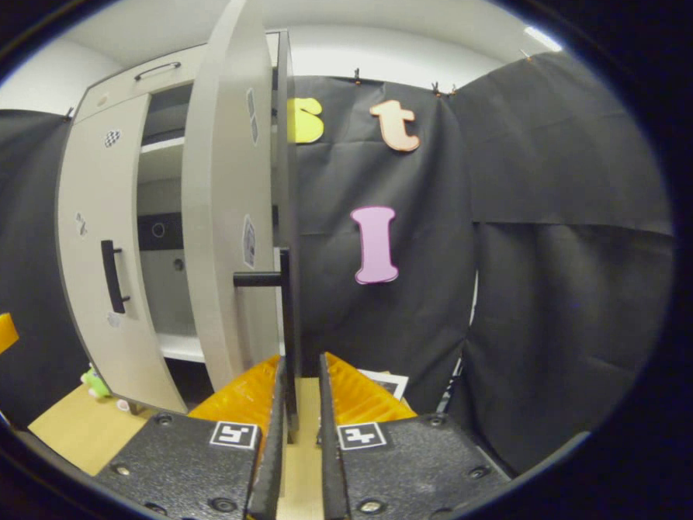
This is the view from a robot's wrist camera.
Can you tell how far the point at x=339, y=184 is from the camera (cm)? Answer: It's 89.8 cm away.
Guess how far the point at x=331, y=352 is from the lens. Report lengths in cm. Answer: It's roughly 97.5 cm from the lens.
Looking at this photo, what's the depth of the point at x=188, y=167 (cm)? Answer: It's about 9.2 cm away.
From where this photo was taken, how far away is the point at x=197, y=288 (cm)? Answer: 10.2 cm, roughly.
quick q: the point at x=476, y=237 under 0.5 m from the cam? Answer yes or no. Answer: no
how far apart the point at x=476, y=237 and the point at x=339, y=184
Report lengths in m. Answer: Straight line: 0.640 m.
